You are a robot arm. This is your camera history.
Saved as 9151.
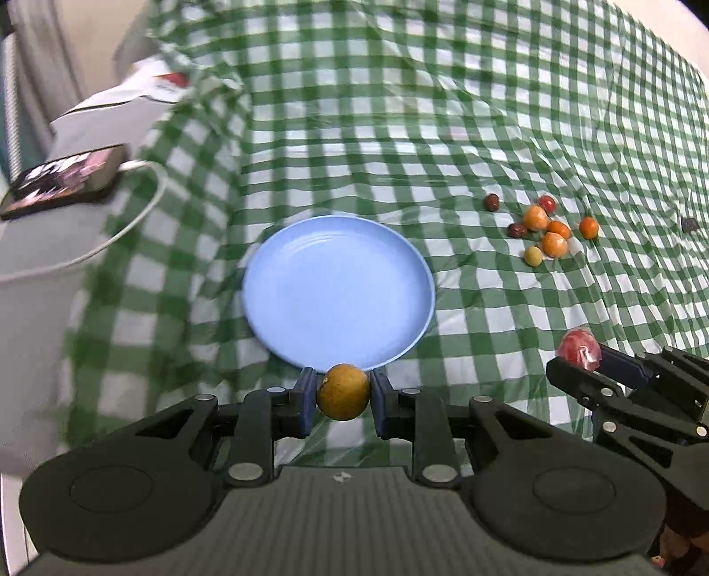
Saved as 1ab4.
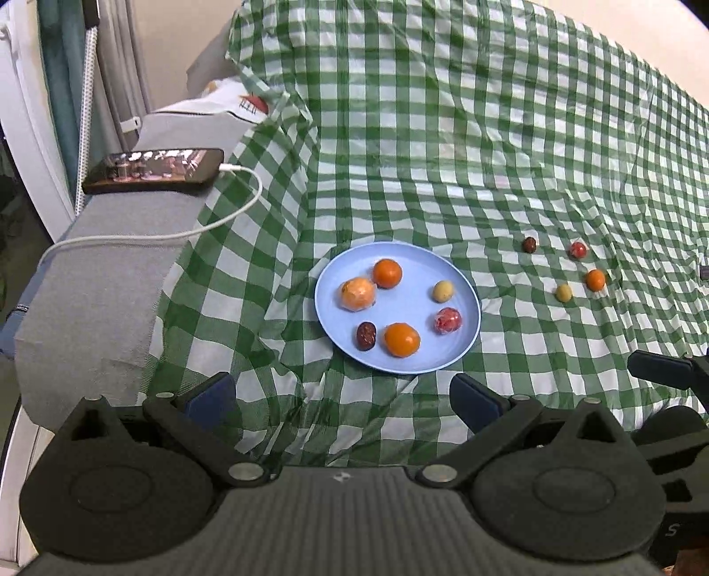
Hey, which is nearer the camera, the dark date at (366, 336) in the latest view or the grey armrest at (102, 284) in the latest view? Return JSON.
{"result": "grey armrest"}
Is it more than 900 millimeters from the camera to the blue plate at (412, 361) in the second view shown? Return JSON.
{"result": false}
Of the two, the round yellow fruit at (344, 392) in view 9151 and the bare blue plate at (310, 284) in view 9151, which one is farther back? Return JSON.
{"result": "bare blue plate"}
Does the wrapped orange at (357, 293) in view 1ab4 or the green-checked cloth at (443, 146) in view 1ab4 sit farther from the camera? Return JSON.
{"result": "green-checked cloth"}
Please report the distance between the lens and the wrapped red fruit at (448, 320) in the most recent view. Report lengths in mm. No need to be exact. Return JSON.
{"result_mm": 368}
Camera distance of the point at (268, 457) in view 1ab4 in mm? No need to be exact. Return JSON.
{"result_mm": 266}
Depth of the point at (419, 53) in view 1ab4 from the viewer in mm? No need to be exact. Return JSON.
{"result_mm": 525}
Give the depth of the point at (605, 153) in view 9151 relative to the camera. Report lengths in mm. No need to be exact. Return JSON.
{"result_mm": 550}
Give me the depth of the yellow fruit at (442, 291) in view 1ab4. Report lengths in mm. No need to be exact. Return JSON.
{"result_mm": 404}
